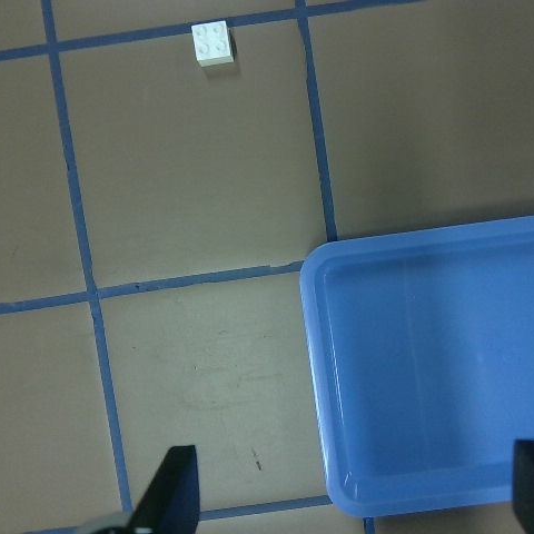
(1) Where's the white block @ (213, 45) relative to you, gripper frame, all three ways? A rough figure will do.
Solution: Left by 11 centimetres, up by 23 centimetres, forward by 34 centimetres
